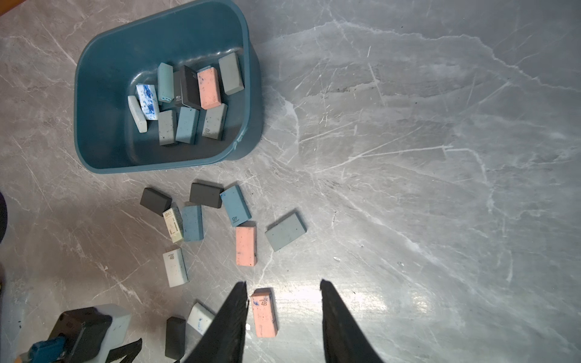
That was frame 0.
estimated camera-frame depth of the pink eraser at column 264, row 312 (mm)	242
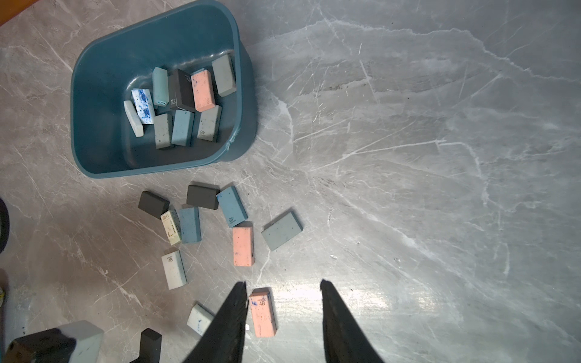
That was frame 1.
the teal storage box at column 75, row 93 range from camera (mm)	265
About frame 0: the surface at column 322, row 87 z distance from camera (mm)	243
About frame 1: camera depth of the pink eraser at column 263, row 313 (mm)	242
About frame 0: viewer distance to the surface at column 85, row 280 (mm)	336
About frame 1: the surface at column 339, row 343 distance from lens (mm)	64
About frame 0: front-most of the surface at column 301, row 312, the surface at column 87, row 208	surface at column 301, row 312
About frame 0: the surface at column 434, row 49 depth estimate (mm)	213
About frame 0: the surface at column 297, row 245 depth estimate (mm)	244
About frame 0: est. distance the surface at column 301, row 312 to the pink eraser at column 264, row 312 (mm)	44
